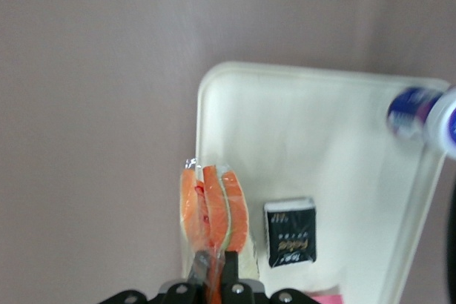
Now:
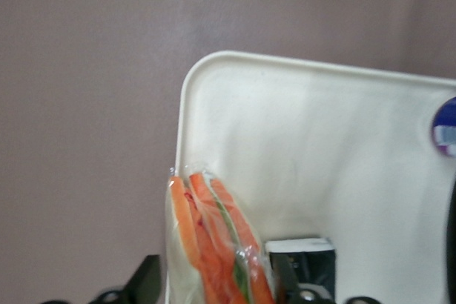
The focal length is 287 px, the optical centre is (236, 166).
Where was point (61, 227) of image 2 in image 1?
[112, 199]
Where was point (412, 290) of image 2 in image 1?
[374, 234]
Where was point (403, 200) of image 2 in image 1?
[367, 169]
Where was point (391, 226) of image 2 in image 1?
[358, 188]
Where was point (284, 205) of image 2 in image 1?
[278, 176]
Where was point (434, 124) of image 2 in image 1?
[390, 111]
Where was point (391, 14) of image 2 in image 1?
[358, 28]
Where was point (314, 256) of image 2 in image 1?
[299, 212]
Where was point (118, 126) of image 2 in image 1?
[150, 122]
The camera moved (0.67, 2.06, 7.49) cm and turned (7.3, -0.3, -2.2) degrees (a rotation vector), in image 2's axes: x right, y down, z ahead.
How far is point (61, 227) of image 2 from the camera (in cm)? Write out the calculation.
Match in image 1: (112, 199)
Lens distortion: small
Corrected for the turn = (112, 199) rotated by (-7.3, 0.3, 2.2) degrees = (109, 232)
Disparity in x = 109 - 61 = 48 px
Pixels from centre = 109 - 236 = -127 px
Depth = (focal length · move right - pixels from centre · move ahead) / disparity = (287 · 0.67 - (-127) · 7.49) / 48 = (192.29 - (-951.23)) / 48 = 1143.52 / 48 = 23.8 cm
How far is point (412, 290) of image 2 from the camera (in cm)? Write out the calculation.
Match in image 1: (374, 234)
Lens distortion: small
Corrected for the turn = (374, 234) rotated by (-7.3, 0.3, 2.2) degrees = (378, 280)
Disparity in x = 378 - 412 = -34 px
Pixels from centre = 378 - 236 = 142 px
Depth = (focal length · move right - pixels from centre · move ahead) / disparity = (287 · 0.67 - 142 · 7.49) / (-34) = (192.29 - 1063.58) / (-34) = -871.29 / (-34) = 25.6 cm
